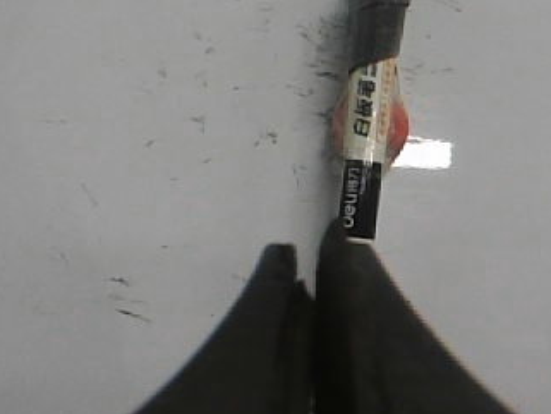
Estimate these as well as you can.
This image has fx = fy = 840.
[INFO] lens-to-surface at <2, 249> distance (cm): 34
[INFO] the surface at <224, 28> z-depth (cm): 34
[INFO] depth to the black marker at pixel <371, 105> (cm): 31
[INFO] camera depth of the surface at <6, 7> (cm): 34
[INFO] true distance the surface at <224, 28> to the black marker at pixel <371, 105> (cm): 7
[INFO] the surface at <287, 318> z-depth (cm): 11
